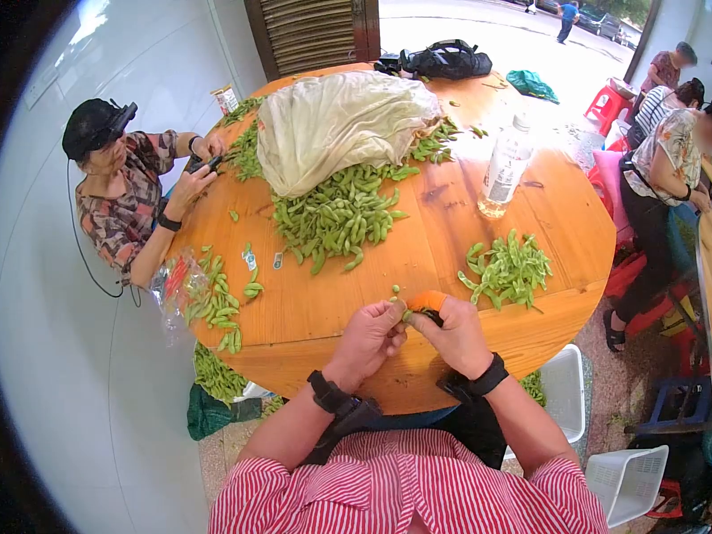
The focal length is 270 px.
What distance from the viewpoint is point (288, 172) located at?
19.09 inches

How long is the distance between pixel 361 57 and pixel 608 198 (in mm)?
2014

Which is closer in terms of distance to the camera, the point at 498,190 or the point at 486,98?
the point at 498,190

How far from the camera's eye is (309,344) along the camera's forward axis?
422mm

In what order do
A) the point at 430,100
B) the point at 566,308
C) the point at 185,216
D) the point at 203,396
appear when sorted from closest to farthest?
the point at 566,308, the point at 430,100, the point at 185,216, the point at 203,396

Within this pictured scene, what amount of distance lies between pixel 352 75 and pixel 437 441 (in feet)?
2.406

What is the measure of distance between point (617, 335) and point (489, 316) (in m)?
1.201

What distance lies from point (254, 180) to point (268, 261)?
23.7cm

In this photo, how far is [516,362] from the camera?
361mm

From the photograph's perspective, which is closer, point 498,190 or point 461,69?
point 498,190

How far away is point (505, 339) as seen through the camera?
37.6cm

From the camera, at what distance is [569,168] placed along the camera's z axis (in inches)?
19.51

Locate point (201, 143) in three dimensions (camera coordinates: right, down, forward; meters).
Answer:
(-0.428, -0.323, 0.596)

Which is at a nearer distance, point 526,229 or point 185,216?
point 526,229

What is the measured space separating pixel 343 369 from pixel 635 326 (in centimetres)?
148.1

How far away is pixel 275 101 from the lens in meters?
0.534

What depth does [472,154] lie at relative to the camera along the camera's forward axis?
1.815 feet

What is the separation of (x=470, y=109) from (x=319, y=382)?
770 mm

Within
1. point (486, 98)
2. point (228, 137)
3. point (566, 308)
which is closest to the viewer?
point (566, 308)

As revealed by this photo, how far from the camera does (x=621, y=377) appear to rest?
2.677ft

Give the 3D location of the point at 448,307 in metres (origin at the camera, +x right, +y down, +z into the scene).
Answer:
(0.108, 0.048, 0.307)

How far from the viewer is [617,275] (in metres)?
0.861

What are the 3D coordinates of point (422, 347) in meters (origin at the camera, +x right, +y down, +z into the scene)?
(0.098, 0.122, 0.392)
